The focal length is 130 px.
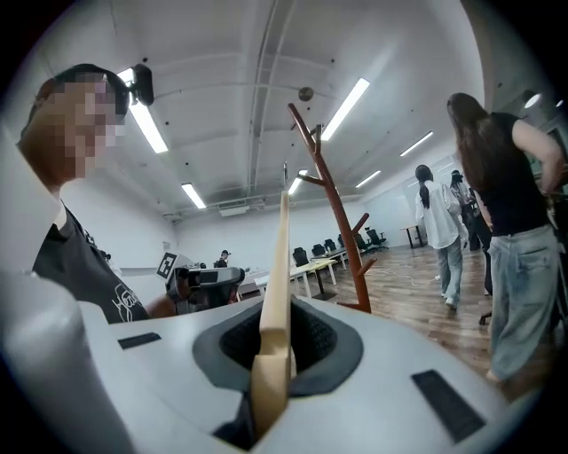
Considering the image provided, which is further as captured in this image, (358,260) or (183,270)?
(358,260)

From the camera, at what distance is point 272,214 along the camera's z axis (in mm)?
4816

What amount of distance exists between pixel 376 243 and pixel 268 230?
15.009 ft

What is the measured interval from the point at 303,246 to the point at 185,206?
428.5 cm

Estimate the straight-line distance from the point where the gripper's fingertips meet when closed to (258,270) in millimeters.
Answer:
3932

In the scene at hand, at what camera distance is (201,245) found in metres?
3.970

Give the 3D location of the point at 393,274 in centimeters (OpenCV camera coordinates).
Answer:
(228.2, 98.3, 225.8)

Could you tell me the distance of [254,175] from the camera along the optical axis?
351.0 centimetres

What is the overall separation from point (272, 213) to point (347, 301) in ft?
12.070

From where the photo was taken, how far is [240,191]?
409.6 cm

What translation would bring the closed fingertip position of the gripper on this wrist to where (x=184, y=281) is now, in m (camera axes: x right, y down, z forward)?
(-0.175, 0.046, 0.095)

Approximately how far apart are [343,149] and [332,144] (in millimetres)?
638

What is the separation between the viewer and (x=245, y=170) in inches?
128.13

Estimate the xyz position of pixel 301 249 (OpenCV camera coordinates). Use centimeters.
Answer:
(62.0, 80.5, 477.7)

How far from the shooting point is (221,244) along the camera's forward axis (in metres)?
4.143

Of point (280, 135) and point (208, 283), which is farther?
point (280, 135)

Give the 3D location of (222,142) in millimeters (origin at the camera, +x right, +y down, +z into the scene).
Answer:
(-1199, -1655, 2215)

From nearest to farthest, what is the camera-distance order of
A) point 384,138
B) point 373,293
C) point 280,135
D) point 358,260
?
point 358,260, point 373,293, point 280,135, point 384,138

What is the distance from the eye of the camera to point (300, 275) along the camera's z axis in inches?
86.68

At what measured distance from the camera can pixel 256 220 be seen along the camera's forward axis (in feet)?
15.146

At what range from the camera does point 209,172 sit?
2.837 m

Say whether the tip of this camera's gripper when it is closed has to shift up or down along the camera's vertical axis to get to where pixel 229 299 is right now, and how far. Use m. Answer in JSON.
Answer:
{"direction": "down", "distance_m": 0.087}

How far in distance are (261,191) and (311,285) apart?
329.2 centimetres

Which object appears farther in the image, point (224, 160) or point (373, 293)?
point (224, 160)

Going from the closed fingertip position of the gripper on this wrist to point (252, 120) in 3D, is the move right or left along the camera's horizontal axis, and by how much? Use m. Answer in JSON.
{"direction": "left", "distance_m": 0.522}

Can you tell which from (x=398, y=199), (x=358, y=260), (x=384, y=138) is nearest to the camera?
(x=358, y=260)

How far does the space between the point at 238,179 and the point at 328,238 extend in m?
3.937
